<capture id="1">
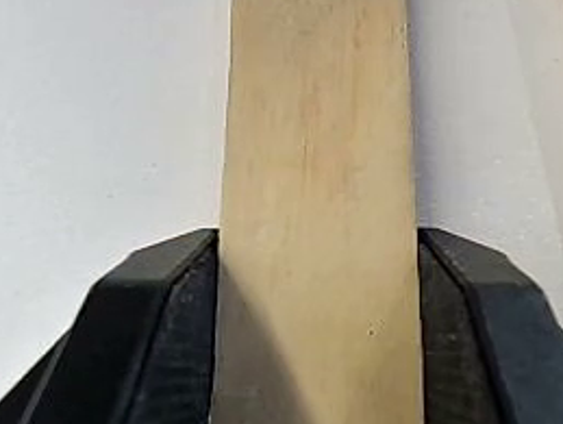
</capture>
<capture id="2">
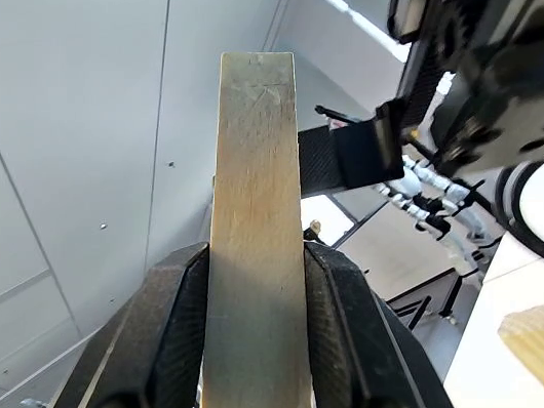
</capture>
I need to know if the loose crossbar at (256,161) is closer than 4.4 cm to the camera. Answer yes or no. No
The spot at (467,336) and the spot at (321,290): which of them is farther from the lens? The spot at (467,336)
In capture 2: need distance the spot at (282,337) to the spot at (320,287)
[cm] 1.8 cm
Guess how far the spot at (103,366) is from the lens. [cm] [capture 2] 5.4 cm
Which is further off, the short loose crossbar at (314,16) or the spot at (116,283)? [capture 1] The short loose crossbar at (314,16)
